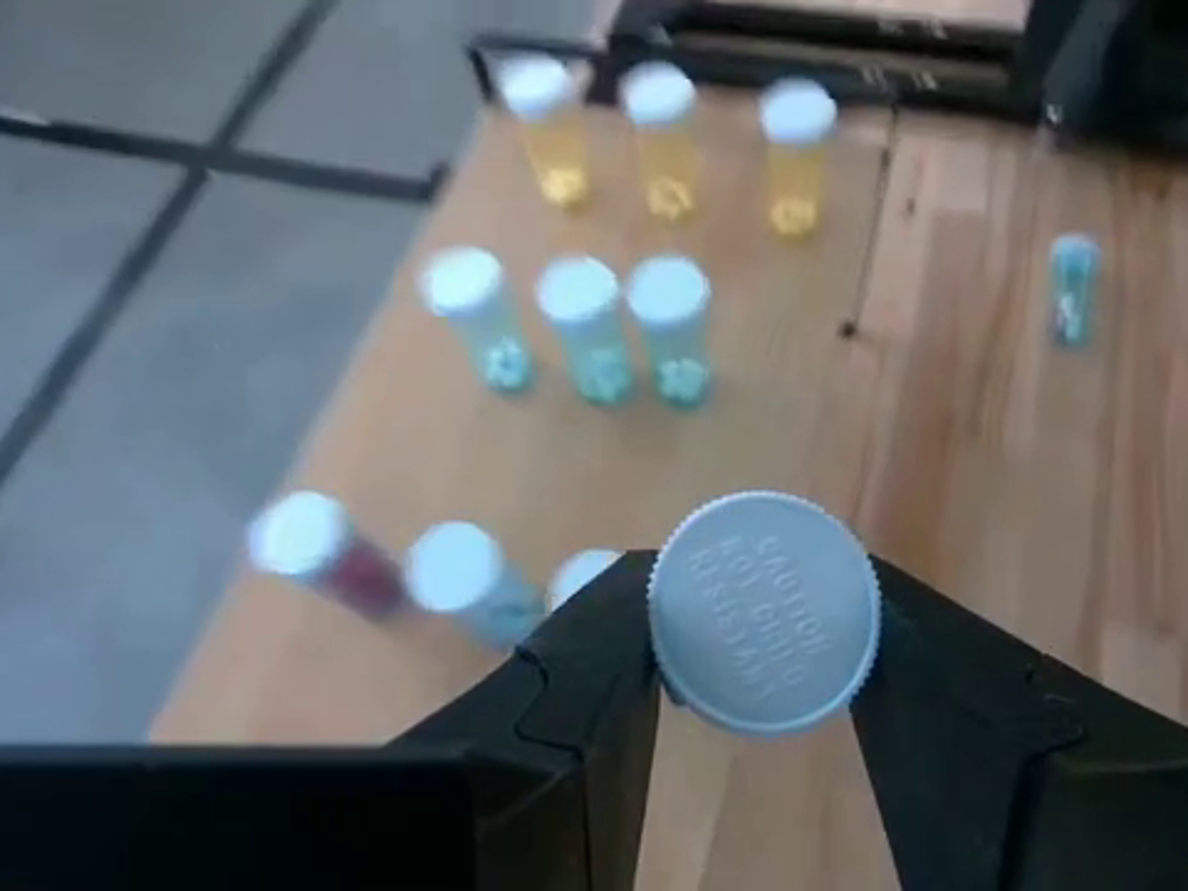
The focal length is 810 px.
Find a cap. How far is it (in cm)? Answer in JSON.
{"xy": [766, 582], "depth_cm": 8.9}
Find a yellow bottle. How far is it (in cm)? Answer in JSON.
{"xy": [654, 87], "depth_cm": 30.7}
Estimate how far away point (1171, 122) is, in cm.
51.5
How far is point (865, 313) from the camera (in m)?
0.498
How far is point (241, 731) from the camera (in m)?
0.265
